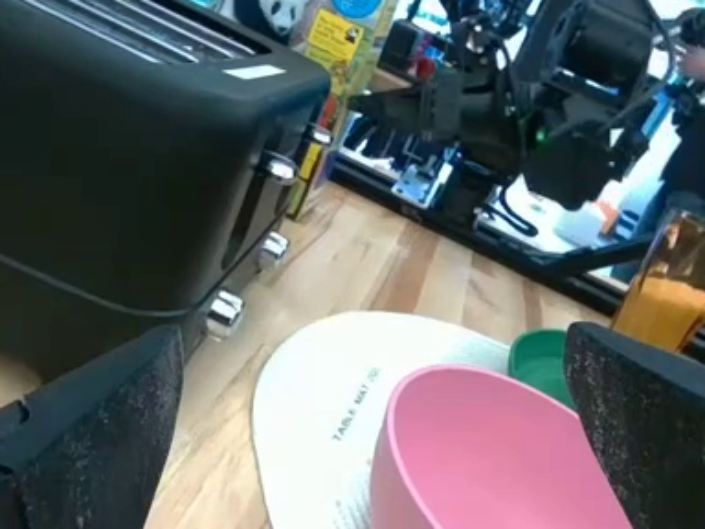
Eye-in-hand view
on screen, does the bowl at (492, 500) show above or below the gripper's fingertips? In the shot, the bowl at (492, 500) is below the gripper's fingertips.
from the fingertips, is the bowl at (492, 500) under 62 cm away yes
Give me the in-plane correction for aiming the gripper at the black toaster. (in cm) Pointing the fingers straight at the black toaster calls for a shift of 12.4 cm to the left and 1.7 cm up.
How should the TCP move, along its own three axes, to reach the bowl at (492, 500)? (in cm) The hand-frame displacement from the fingertips to the bowl at (492, 500) is 8.2 cm to the right, 18.2 cm down and 15.8 cm forward.
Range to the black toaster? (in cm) The distance from the camera to the black toaster comes out to 24.0 cm.
